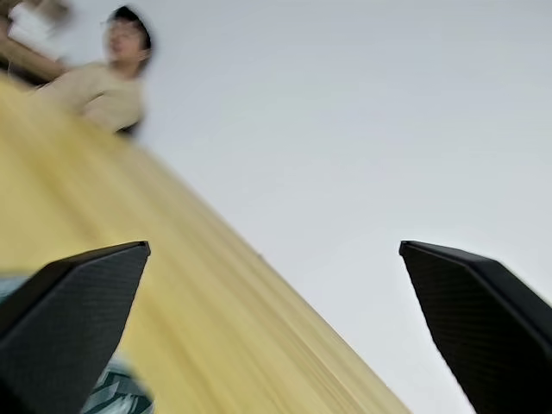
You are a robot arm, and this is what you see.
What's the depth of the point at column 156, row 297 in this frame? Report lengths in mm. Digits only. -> 358
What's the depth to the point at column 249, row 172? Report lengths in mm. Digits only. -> 870
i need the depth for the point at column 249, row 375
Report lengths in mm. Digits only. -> 366
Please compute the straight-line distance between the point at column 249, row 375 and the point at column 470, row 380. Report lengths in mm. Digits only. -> 359
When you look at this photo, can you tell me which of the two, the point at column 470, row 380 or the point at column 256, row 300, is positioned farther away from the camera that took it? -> point at column 256, row 300
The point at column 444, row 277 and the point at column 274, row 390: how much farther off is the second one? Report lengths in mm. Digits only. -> 308
